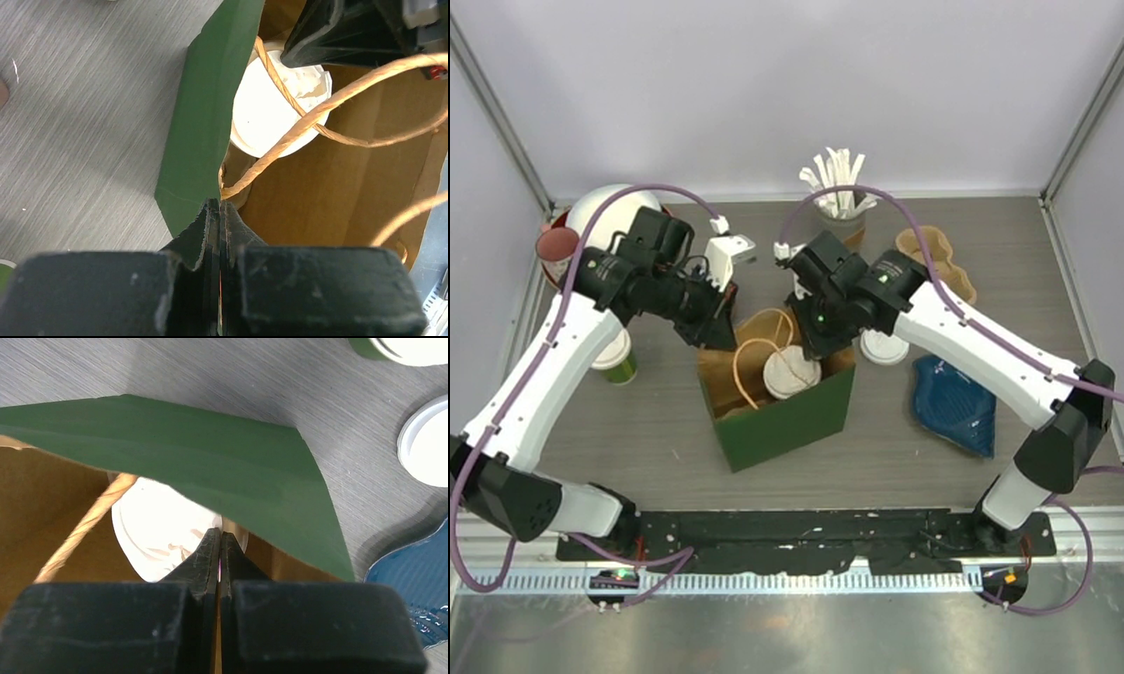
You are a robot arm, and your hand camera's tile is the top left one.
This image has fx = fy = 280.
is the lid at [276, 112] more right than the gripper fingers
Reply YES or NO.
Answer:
YES.
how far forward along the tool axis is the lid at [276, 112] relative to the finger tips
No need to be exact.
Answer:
0.08 m.
